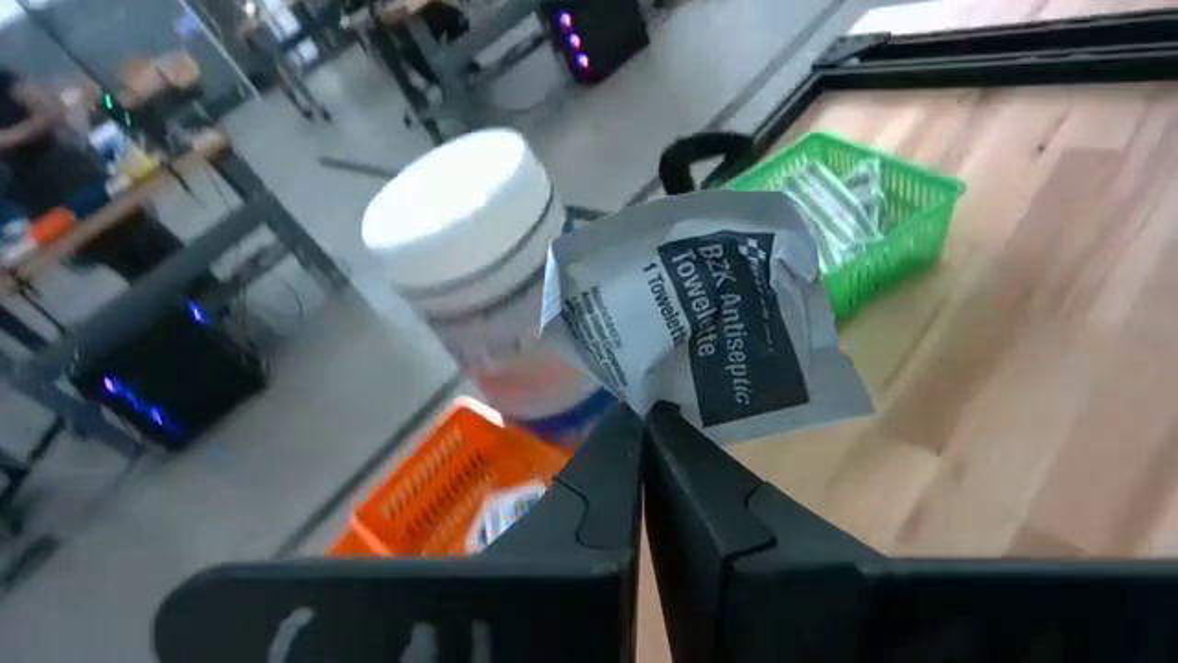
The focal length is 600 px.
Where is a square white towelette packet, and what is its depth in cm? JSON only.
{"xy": [707, 332], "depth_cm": 9.7}
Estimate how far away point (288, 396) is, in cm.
244.7
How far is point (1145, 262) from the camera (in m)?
0.349
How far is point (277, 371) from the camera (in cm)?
264.8
